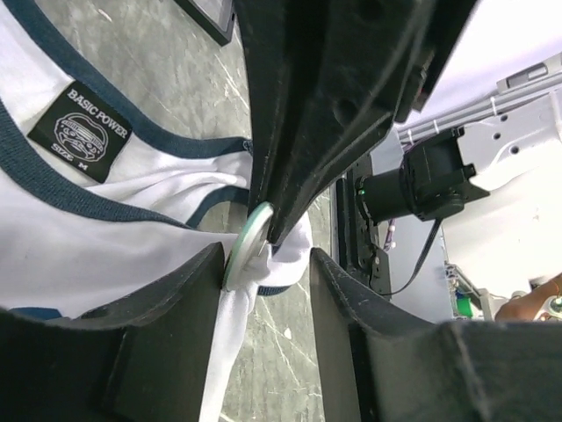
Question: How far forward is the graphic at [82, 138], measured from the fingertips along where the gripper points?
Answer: approximately 6 centimeters

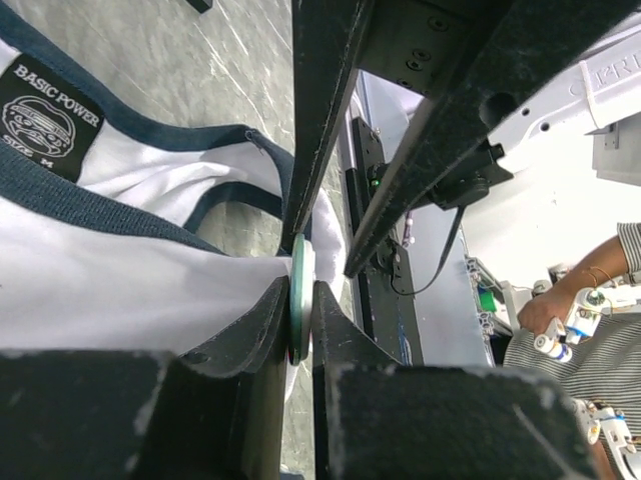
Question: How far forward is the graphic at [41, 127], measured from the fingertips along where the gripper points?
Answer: approximately 6 centimeters

